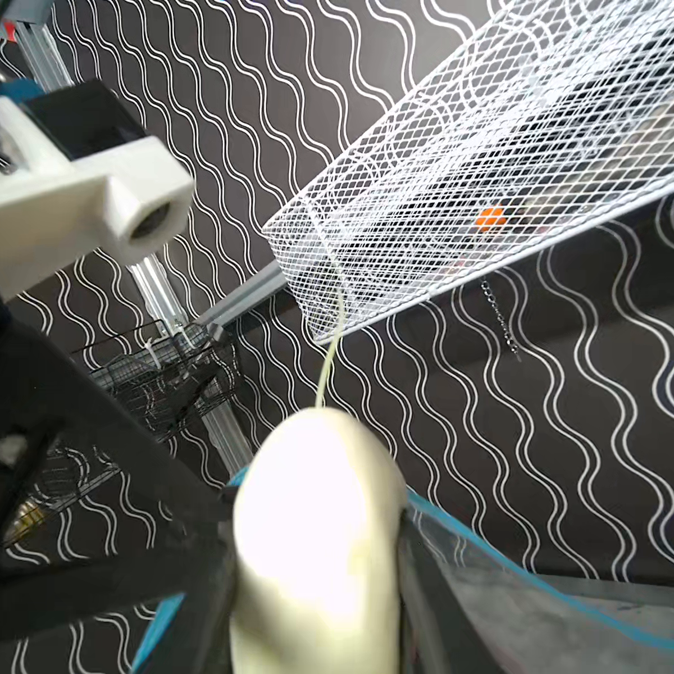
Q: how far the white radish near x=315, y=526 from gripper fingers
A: 0.8in
